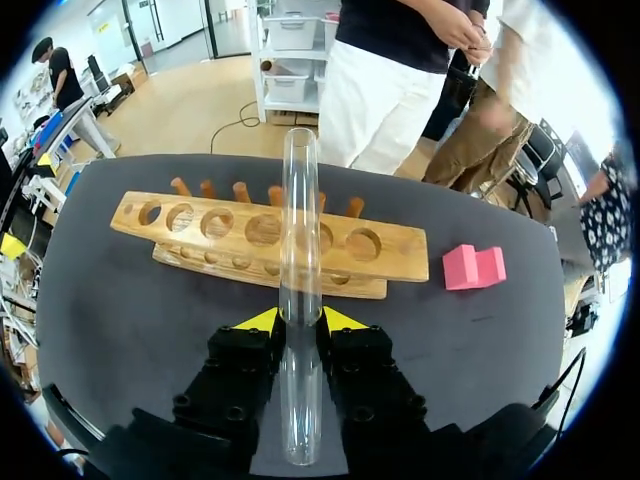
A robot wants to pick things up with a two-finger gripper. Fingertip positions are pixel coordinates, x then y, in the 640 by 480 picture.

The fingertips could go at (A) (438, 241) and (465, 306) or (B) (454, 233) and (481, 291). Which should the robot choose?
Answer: A

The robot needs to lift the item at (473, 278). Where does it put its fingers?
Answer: [[449, 244], [467, 299]]

